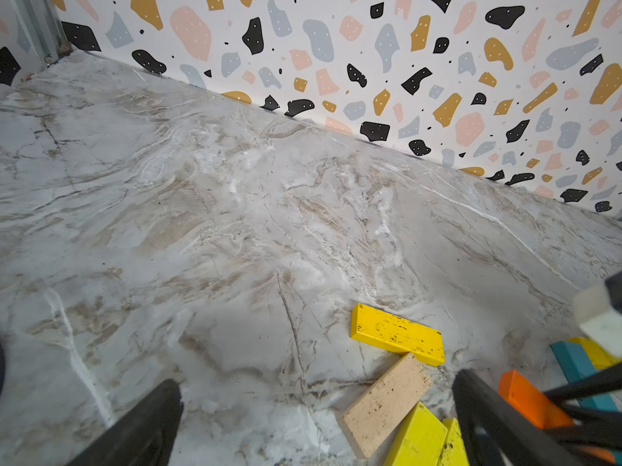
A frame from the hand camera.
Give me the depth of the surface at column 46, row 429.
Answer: It's about 5.9 in away.
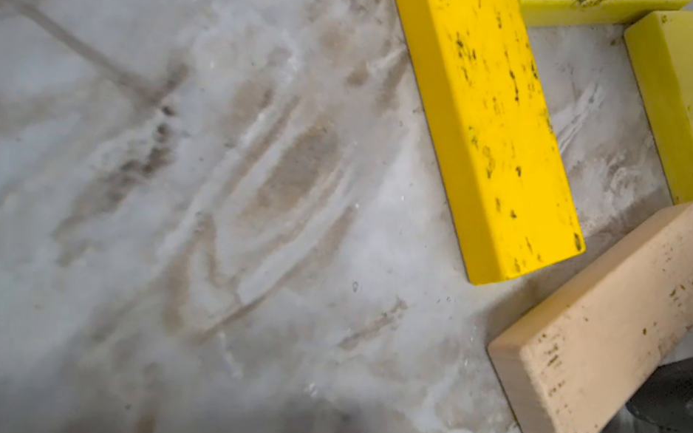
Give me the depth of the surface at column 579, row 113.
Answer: It's about 5.9 in away.
